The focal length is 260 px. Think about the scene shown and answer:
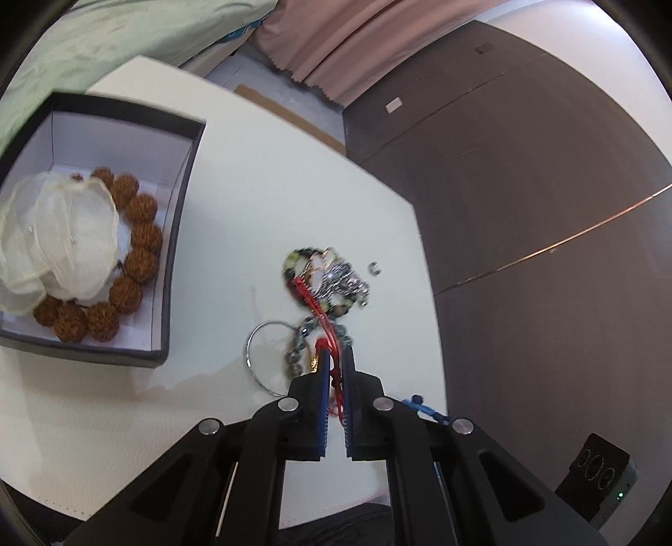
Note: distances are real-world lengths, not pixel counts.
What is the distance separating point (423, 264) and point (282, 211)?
0.214 metres

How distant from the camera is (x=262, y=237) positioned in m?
0.179

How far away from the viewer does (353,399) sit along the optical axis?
0.086 metres

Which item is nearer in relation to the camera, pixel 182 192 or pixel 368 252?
pixel 182 192

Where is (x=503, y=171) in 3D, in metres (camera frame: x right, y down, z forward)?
(0.501, -0.348, 0.596)

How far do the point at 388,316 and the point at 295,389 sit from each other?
0.172 metres

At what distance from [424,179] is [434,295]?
428 millimetres

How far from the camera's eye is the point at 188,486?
41mm

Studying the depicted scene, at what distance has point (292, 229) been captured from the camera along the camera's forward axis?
0.202 metres

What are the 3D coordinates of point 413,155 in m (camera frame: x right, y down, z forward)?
(0.310, -0.526, 0.898)

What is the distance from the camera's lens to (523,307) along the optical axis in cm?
49.7

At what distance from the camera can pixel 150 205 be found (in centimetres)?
10.9

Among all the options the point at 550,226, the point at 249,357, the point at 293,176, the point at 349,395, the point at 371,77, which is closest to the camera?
the point at 349,395

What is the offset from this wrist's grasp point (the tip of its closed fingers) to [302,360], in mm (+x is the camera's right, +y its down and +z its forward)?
(-22, 14, 35)

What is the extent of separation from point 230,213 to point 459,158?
2.767 feet

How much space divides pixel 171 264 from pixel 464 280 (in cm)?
69.6

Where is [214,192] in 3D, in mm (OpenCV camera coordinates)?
(-87, -68, 161)

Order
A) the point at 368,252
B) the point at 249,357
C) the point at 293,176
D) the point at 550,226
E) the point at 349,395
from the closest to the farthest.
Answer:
the point at 349,395 → the point at 249,357 → the point at 293,176 → the point at 368,252 → the point at 550,226

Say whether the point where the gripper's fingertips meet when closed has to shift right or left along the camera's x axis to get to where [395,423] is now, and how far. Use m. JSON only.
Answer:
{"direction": "right", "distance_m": 0.019}

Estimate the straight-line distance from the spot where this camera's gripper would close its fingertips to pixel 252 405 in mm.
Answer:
58

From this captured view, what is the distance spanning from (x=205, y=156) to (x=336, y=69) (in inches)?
60.43

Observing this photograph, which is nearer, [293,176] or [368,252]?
[293,176]

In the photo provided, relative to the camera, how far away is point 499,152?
2.003 feet

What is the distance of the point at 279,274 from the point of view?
7.07 inches

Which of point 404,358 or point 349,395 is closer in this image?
point 349,395

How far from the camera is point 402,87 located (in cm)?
106.0

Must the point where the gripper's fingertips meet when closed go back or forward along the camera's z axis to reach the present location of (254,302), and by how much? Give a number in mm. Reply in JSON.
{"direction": "forward", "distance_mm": 28}
